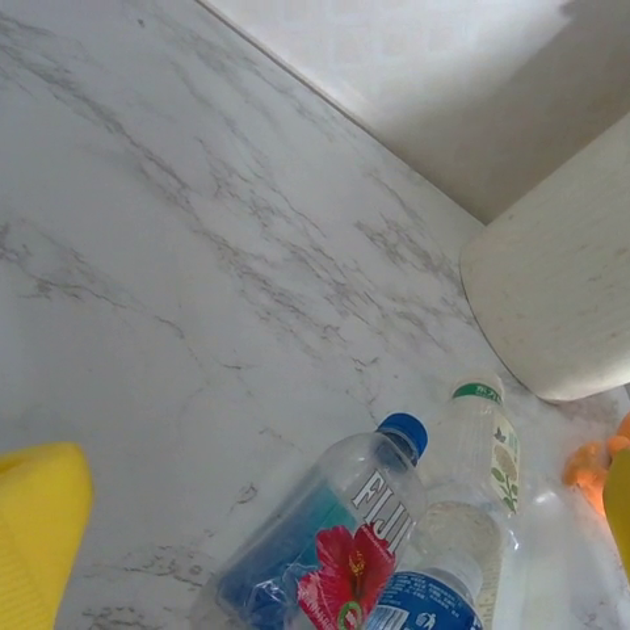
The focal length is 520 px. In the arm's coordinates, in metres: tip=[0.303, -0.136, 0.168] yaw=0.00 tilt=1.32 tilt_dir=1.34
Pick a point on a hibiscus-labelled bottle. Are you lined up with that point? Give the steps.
Hibiscus-labelled bottle: at (315, 567)
Spot straight below the gripper: (56, 604)
Gap right in the picture ≈ 0.077 m
Gap up in the picture ≈ 0.017 m
Picture right, in the arm's axes = (cos(yaw), sin(yaw)) = (cos(0.00), sin(0.00)) = (1.000, 0.000)
Picture up, in the arm's axes = (-sin(yaw), cos(yaw)) = (0.000, 1.000)
Move = gap right × picture right + gap up × picture up = 0.077 × (1.000, 0.000) + 0.017 × (0.000, 1.000) = (0.077, 0.017) m
Goal = tip + move = (0.303, -0.136) + (0.077, 0.017) = (0.380, -0.119) m
Distance to move = √(0.077² + 0.017²) = 0.079 m
Lined up (within 0.02 m)? 0.079 ≥ 0.02, so no
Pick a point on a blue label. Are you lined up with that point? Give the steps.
Blue label: at (415, 603)
Spot straight below the gripper: (56, 604)
Gap right in the picture ≈ 0.135 m
Gap up in the picture ≈ 0.013 m
Picture right, in the arm's axes = (cos(yaw), sin(yaw)) = (cos(0.00), sin(0.00)) = (1.000, 0.000)
Picture up, in the arm's axes = (-sin(yaw), cos(yaw)) = (0.000, 1.000)
Move = gap right × picture right + gap up × picture up = 0.135 × (1.000, 0.000) + 0.013 × (0.000, 1.000) = (0.135, 0.013) m
Goal = tip + move = (0.303, -0.136) + (0.135, 0.013) = (0.438, -0.123) m
Distance to move = √(0.135² + 0.013²) = 0.136 m
Lined up (within 0.02 m)? 0.136 ≥ 0.02, so no
